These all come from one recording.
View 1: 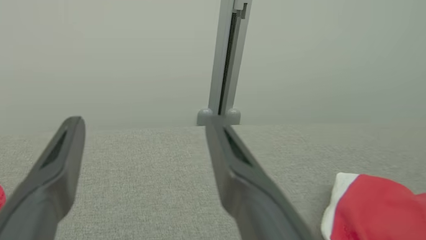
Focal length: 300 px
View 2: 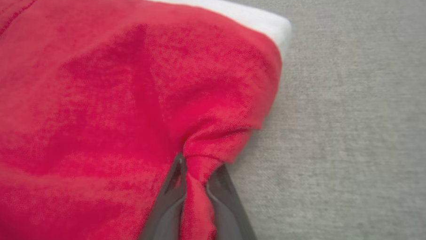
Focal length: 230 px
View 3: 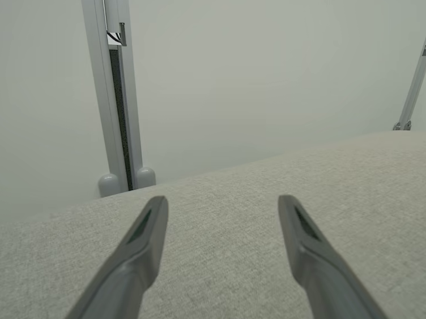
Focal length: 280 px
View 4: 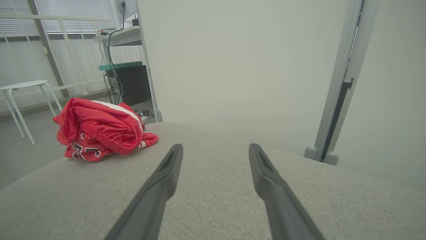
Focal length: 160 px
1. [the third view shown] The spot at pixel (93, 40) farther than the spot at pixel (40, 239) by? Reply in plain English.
Along the depth axis, the spot at pixel (93, 40) lies beyond the spot at pixel (40, 239) by 26.4 centimeters.
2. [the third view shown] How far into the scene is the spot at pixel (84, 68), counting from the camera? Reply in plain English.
The camera sees the spot at pixel (84, 68) at a depth of 47.9 centimeters.
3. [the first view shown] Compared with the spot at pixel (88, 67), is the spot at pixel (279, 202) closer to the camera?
yep
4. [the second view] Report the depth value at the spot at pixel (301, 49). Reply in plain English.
The camera sees the spot at pixel (301, 49) at a depth of 13.5 centimeters.
